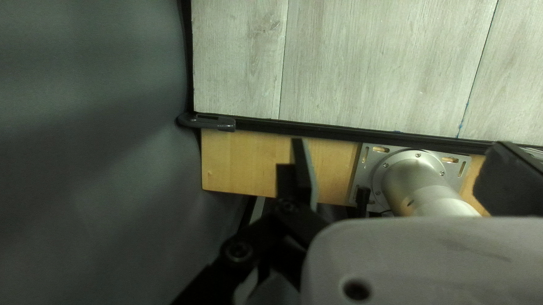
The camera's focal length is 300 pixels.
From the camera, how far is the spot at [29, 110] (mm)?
It's 255 mm away.
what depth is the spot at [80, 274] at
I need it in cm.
That's 31.0 cm.
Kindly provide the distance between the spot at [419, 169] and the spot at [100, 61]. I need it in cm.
It's about 45.1 cm.
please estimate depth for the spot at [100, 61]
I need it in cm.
Close to 33.2 cm.
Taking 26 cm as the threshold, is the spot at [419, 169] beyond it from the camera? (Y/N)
Y
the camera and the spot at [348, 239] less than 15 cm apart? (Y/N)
Y
